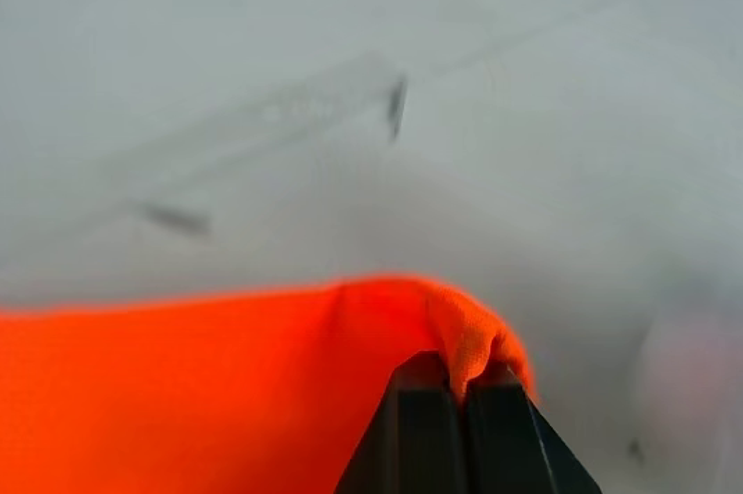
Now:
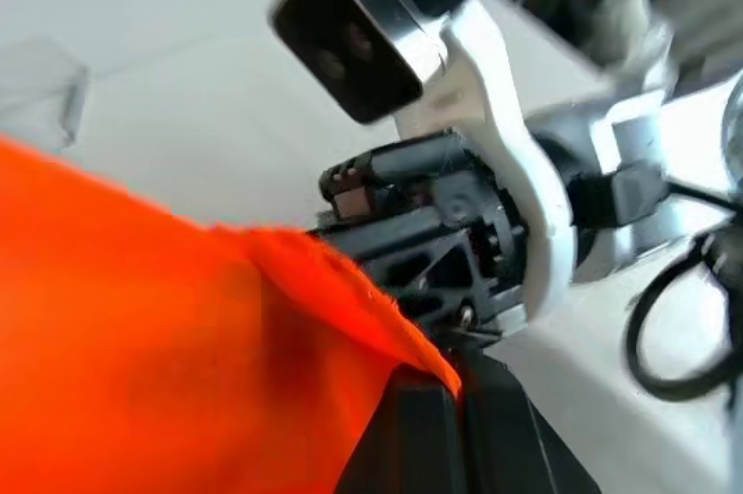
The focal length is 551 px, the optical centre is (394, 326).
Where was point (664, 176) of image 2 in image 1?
out of view
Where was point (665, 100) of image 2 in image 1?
out of view
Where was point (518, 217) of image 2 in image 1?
out of view
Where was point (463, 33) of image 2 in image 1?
out of view
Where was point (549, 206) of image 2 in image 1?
out of view
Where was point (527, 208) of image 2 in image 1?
out of view
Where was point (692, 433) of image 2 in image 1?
out of view
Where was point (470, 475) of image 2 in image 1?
on the gripper
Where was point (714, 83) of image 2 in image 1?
out of view
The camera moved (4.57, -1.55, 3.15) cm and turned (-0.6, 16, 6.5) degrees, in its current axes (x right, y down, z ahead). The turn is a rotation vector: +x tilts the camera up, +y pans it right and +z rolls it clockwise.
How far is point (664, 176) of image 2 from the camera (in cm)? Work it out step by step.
In image 1: out of view, so can't triangulate
Depth ≈ 16.6 cm
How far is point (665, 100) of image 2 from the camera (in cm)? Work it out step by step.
In image 1: out of view, so can't triangulate
Depth ≈ 17.2 cm
